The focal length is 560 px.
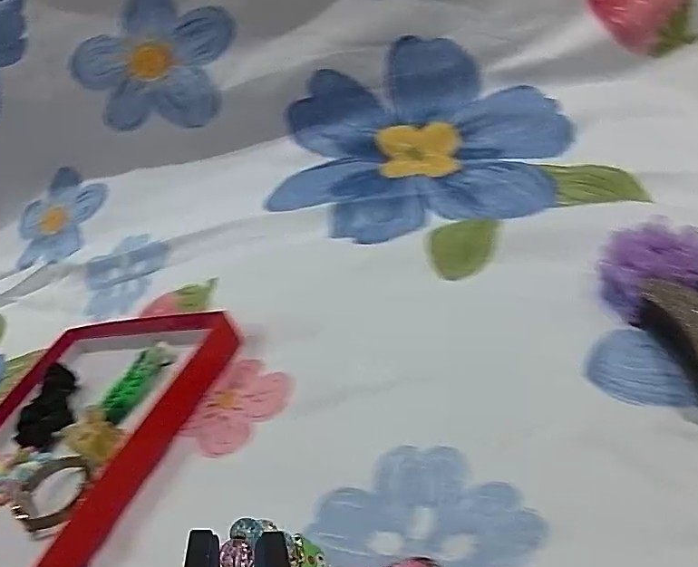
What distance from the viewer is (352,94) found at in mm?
548

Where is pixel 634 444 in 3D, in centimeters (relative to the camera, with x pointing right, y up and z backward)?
(13.7, -6.6, -23.0)

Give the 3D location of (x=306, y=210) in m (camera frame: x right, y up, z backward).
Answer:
(-0.036, 0.065, -0.493)

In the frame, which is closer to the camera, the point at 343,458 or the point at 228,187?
the point at 343,458

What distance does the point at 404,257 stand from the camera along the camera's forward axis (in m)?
0.397

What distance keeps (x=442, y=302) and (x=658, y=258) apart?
140 millimetres

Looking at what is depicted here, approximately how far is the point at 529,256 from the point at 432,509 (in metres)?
0.194

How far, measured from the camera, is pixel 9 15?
0.514 meters

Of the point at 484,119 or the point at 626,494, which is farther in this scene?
the point at 484,119

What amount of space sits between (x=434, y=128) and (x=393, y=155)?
1.92 inches

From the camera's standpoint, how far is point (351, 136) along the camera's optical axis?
21.40 inches

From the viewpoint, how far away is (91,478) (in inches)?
12.45

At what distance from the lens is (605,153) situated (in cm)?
43.5

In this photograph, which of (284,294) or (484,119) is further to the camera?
(484,119)

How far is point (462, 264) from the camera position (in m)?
0.375

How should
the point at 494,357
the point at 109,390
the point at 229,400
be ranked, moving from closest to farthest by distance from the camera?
the point at 494,357 < the point at 229,400 < the point at 109,390

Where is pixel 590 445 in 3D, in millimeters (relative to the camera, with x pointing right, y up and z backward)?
(116, -68, -238)

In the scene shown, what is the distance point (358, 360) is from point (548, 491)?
143 mm

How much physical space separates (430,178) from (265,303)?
18.4cm

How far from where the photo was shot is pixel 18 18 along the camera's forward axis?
1.695 feet

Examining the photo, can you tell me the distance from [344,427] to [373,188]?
10.02 inches

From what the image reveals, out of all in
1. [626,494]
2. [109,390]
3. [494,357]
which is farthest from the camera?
[109,390]

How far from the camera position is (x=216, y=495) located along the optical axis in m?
0.281
